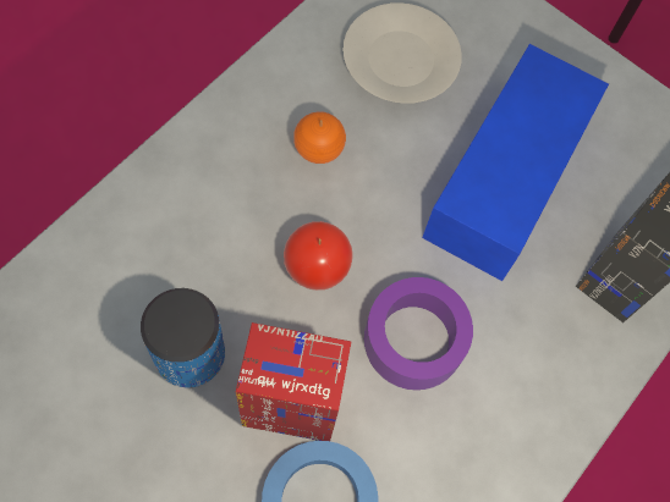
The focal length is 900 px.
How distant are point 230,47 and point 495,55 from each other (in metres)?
1.12

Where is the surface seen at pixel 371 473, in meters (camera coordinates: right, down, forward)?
(0.036, 0.223, 0.908)

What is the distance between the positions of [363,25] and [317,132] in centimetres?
19.2

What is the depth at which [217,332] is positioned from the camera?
2.848 feet

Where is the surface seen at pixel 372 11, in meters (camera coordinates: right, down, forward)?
(0.047, -0.301, 1.127)

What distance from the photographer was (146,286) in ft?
3.26

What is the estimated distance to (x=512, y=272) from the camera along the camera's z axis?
102.4 centimetres

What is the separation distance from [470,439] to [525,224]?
0.771 feet

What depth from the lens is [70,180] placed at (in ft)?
6.49

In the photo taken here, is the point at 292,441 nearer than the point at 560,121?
Yes

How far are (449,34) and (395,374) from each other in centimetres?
45.0

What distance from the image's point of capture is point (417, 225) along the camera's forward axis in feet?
3.41

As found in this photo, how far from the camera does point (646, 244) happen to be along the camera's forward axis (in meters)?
0.87

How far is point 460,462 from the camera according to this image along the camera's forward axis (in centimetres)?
94.0

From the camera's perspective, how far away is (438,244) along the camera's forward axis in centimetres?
102.5
